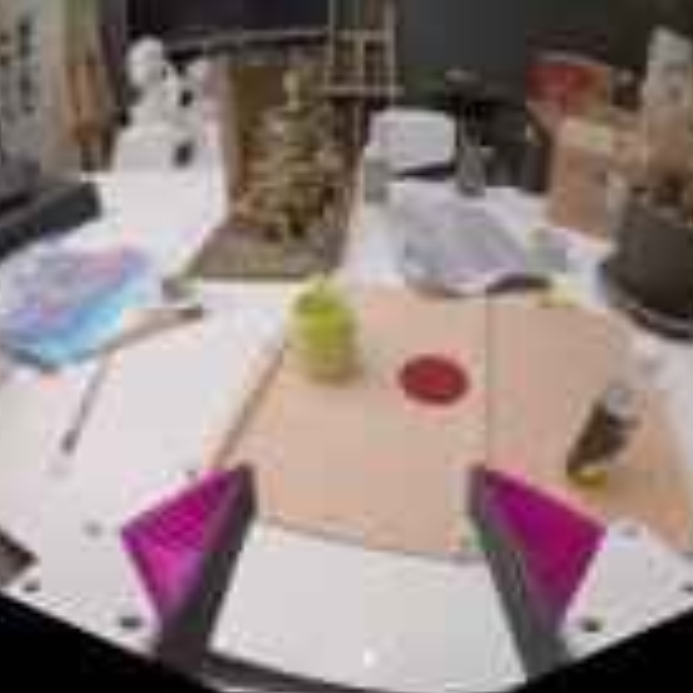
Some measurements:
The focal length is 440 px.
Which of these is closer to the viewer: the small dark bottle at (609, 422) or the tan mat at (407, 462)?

small dark bottle

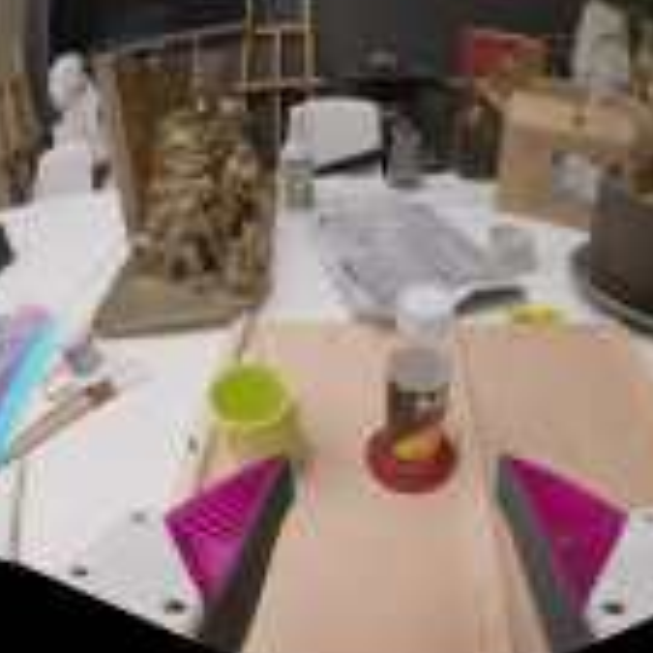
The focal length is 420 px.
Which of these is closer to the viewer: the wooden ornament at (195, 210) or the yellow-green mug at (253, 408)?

yellow-green mug

